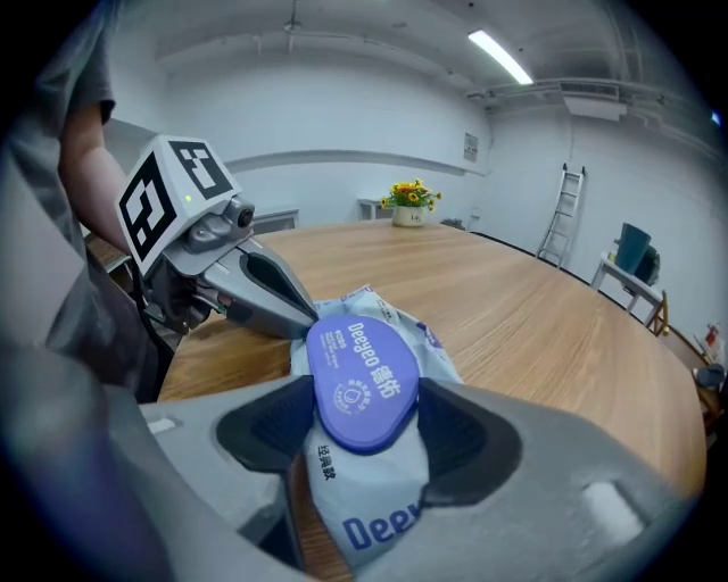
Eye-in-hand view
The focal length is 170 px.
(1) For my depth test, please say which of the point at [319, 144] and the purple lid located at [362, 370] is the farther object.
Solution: point at [319, 144]
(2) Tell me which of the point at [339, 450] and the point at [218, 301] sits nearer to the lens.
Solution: point at [339, 450]
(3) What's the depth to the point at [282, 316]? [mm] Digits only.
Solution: 128
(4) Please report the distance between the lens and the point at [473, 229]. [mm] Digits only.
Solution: 3498
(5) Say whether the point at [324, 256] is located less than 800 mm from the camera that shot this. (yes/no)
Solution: yes
